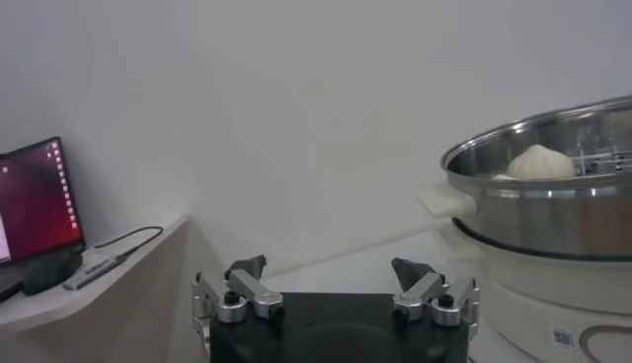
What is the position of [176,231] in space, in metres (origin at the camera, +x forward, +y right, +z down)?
(0.746, -0.326, 0.112)

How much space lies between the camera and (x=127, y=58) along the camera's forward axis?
0.662 m

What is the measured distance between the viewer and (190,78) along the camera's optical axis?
666mm

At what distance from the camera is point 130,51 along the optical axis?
659 millimetres

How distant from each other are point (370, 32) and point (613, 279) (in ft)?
1.768

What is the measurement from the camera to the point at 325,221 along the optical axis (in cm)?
72.6

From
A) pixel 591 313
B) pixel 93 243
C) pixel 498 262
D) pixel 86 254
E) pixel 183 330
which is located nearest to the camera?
pixel 591 313

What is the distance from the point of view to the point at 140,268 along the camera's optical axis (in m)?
0.769

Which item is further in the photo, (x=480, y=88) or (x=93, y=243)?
(x=93, y=243)

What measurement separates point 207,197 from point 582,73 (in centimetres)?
79.8

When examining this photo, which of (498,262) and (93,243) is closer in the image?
(498,262)

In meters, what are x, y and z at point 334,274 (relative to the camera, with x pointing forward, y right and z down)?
(0.669, 0.034, 0.189)

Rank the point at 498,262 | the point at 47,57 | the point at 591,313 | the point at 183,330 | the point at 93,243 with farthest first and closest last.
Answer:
the point at 183,330 > the point at 93,243 > the point at 47,57 > the point at 498,262 > the point at 591,313

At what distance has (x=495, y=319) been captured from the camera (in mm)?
388

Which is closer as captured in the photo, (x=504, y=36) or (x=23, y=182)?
(x=504, y=36)

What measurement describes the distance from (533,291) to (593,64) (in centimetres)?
54.2

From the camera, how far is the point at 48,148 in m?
0.694

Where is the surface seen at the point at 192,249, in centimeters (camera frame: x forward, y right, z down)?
(75.5, -29.3, 15.5)

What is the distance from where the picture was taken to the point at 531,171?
16.06 inches

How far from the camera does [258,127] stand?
0.683 metres

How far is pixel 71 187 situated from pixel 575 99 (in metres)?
1.055

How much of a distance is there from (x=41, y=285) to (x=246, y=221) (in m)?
0.363

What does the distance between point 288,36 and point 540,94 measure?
1.667 ft
